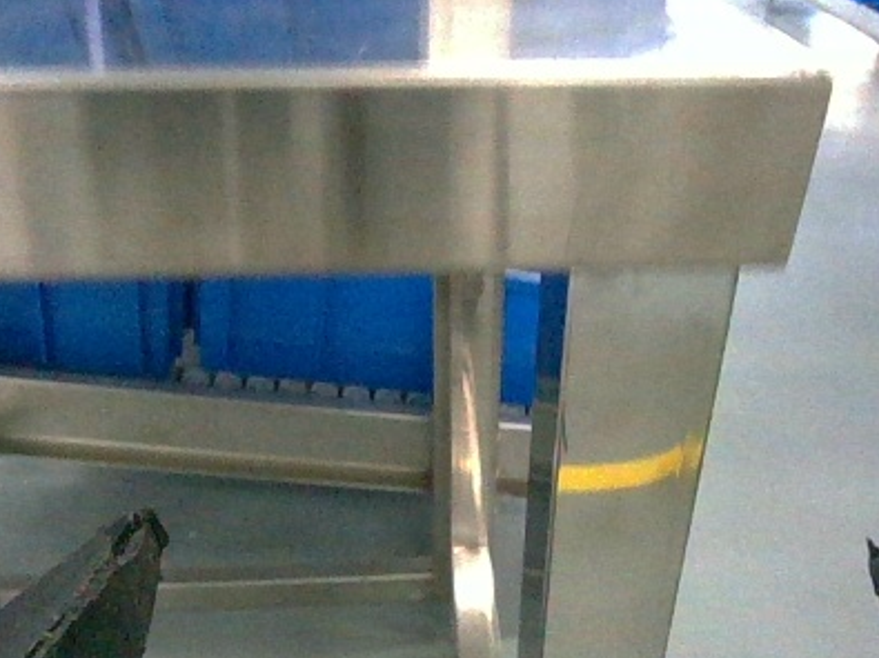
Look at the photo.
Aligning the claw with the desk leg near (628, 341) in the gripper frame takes 3.6 cm to the right and 3.6 cm down.
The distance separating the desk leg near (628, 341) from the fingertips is 11.9 cm.
